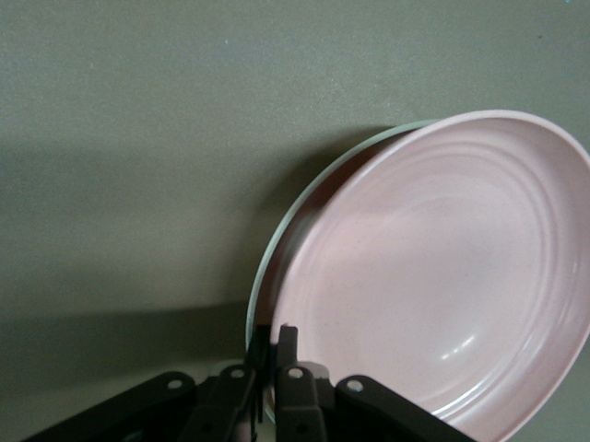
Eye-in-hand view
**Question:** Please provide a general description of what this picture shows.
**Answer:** The picture shows a black gripper at the edge of a pale pink dish, which overlaps another dish with a pale green rim on a plain grey-green surface.

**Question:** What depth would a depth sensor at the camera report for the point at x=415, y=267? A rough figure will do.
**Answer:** 18 centimetres

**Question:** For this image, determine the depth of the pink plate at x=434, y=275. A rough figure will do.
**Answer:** 19 centimetres

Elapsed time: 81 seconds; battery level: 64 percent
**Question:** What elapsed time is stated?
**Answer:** The stated elapsed time is 81 seconds.

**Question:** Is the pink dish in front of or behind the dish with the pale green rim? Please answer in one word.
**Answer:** Front

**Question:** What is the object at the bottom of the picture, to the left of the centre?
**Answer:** It is a black mechanical gripper.

